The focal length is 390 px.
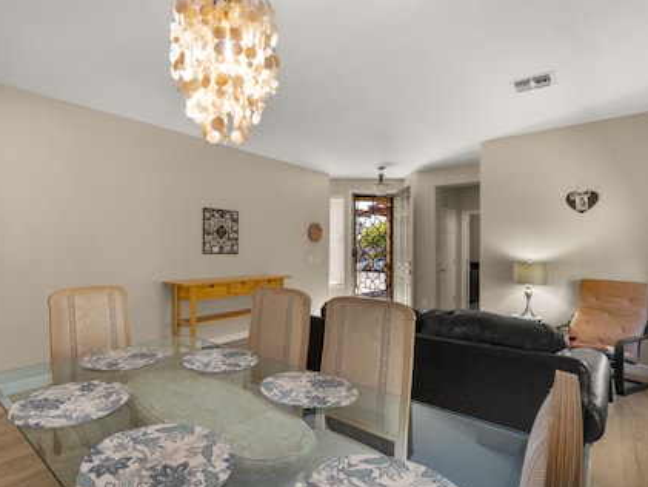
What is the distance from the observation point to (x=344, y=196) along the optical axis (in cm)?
718

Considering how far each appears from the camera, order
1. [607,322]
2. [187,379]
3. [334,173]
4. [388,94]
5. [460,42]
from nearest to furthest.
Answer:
[187,379]
[460,42]
[388,94]
[607,322]
[334,173]

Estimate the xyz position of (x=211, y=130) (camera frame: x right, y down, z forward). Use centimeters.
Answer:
(-47, -46, 155)

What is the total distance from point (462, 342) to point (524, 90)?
232cm

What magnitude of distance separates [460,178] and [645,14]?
12.8 ft

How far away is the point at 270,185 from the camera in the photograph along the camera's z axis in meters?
5.41

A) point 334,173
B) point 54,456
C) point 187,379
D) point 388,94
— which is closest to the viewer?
point 54,456

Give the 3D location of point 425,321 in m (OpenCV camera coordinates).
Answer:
(0.56, 0.45, 2.34)

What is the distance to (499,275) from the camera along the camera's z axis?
499cm

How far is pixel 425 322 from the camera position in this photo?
91.9 inches

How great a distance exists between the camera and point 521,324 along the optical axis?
6.96 feet

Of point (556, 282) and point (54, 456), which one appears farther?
point (556, 282)

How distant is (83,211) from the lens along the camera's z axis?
3227 mm

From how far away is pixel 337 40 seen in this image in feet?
8.02

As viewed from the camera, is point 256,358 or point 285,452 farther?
point 256,358

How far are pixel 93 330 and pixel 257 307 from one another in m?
0.95

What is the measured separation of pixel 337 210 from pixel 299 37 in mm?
4888

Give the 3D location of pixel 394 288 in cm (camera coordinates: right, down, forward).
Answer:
(114, 78, 686)

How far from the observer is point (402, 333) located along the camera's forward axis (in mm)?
1766

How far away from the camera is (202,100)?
4.99 ft

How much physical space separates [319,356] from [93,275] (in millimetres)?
2239

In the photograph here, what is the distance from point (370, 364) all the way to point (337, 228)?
17.8ft

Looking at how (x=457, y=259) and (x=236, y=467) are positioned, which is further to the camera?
(x=457, y=259)
